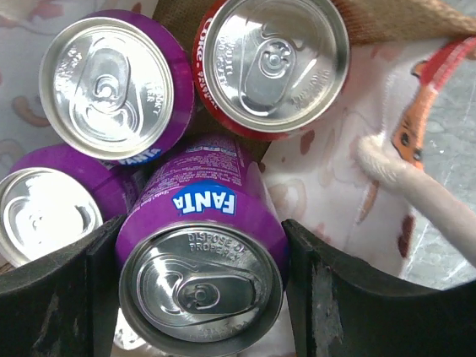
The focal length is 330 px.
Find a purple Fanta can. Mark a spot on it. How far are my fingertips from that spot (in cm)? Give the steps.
Where the fingertips would meet: at (212, 221), depth: about 14.9 cm
Purple Fanta can: at (202, 246), depth: about 10.5 cm
Ahead = object depth - fingertip depth = 10.5 - 14.9 = -4.4 cm
Right of the fingertips: about -0.2 cm
Down from the fingertips: about 0.3 cm
Distance = sqrt(ahead^2 + right^2 + down^2) = sqrt((-4.4)^2 + (-0.2)^2 + 0.3^2) = 4.4 cm
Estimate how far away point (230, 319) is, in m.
0.11
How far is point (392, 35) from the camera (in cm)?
10.6
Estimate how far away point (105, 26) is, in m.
0.12
